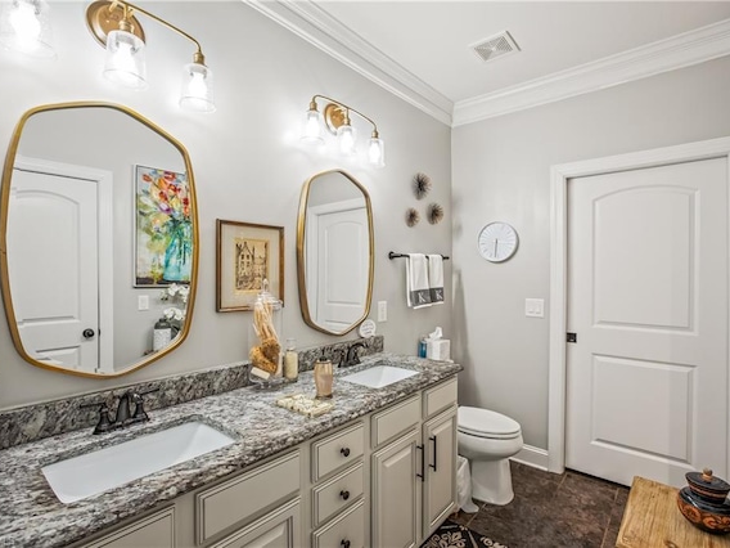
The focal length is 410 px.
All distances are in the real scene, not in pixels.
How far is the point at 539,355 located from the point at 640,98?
1750 mm

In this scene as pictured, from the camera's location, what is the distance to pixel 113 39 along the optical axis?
4.22 ft

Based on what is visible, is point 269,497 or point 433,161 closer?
point 269,497

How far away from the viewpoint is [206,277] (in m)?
1.64

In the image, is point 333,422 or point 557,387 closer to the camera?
point 333,422

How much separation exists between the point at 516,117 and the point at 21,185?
9.36 feet

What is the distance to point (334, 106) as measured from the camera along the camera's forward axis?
7.19 ft

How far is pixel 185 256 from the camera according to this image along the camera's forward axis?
1.55m

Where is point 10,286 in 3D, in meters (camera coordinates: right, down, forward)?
(-1.01, 0.03, 1.17)

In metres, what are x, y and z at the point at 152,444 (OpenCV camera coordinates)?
(-0.67, 0.53, 1.29)

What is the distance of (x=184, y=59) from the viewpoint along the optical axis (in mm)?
1583

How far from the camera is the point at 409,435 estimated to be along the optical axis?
1.81 metres

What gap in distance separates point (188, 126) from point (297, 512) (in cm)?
143

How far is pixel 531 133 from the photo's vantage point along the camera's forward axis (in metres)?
2.86

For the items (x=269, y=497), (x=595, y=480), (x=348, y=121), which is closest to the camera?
(x=269, y=497)

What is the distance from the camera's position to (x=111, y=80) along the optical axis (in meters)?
1.36

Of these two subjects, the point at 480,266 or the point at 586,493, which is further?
the point at 480,266

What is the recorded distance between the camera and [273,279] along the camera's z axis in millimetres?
1897

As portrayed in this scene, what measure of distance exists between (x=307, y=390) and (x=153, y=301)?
2.24ft

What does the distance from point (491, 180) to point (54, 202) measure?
264 cm

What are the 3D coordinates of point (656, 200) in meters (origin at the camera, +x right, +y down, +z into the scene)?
(1.78, -0.45, 2.46)

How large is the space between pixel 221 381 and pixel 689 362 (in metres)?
2.58

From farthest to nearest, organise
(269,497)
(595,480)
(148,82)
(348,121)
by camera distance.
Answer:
(595,480) > (348,121) > (148,82) > (269,497)
